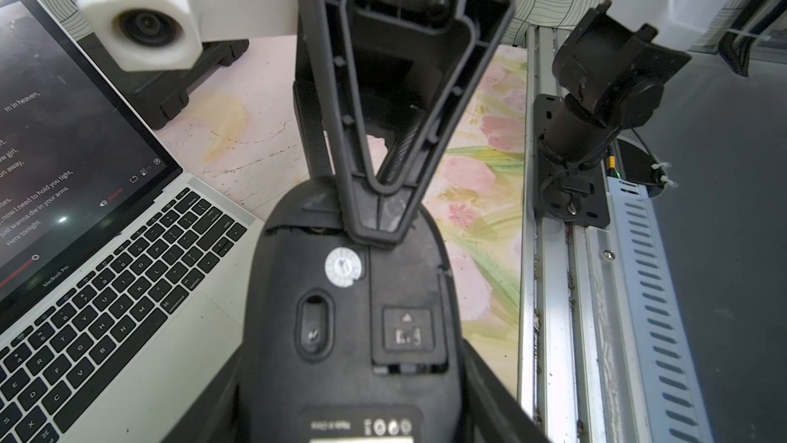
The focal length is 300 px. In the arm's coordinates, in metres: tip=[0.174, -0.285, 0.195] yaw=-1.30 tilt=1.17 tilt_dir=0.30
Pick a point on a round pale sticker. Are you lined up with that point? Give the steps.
Round pale sticker: at (343, 267)
Spot straight below the gripper: (351, 357)
Error right in the image: about 0.001 m
Error up in the image: about 0.013 m
Image right, in the arm's axes = (cos(yaw), sin(yaw)) = (cos(-1.30), sin(-1.30)) = (0.267, -0.964)
Image up, in the arm's axes = (-sin(yaw), cos(yaw)) = (0.964, 0.267)
Move = error right * image right + error up * image up = 0.001 * (0.267, -0.964) + 0.013 * (0.964, 0.267) = (0.013, 0.003) m
Goal = tip + move = (0.174, -0.285) + (0.013, 0.003) = (0.187, -0.282) m
Distance to move = sqrt(0.013^2 + 0.003^2) = 0.013 m
Lined up (within 0.02 m)? 0.013 < 0.02, so yes
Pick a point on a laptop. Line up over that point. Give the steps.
Laptop: at (89, 254)
Spot straight below the gripper: (351, 357)
Error right in the image: about -0.280 m
Error up in the image: about 0.129 m
Image right, in the arm's axes = (cos(yaw), sin(yaw)) = (cos(-1.30), sin(-1.30)) = (0.267, -0.964)
Image up, in the arm's axes = (-sin(yaw), cos(yaw)) = (0.964, 0.267)
Move = error right * image right + error up * image up = -0.280 * (0.267, -0.964) + 0.129 * (0.964, 0.267) = (0.050, 0.304) m
Goal = tip + move = (0.174, -0.285) + (0.050, 0.304) = (0.224, 0.019) m
Distance to move = sqrt(0.050^2 + 0.304^2) = 0.308 m
Lined up already (within 0.02 m)? 0.308 >= 0.02, so no
